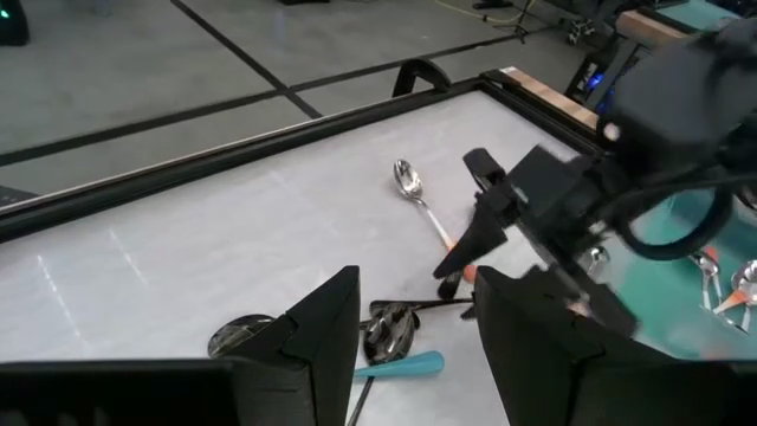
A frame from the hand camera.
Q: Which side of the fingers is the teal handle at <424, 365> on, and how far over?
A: 0.9 in to the right
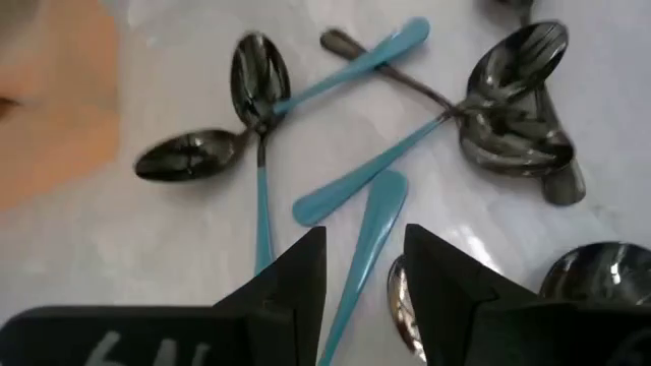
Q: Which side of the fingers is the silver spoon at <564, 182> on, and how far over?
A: 4.1 in to the right
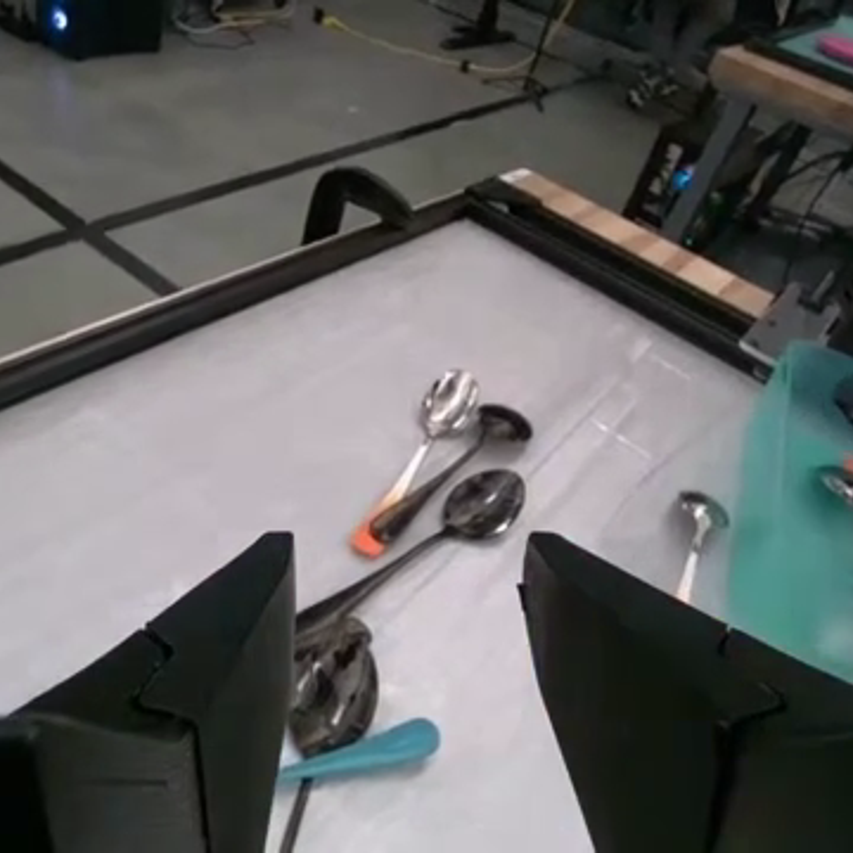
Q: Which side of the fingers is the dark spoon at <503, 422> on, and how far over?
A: 3.9 in to the right
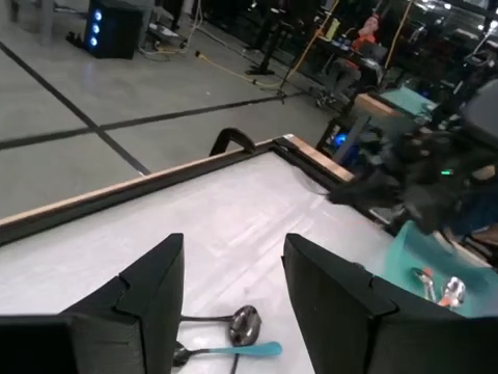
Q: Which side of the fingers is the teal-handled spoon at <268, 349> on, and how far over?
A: 2.6 in to the right
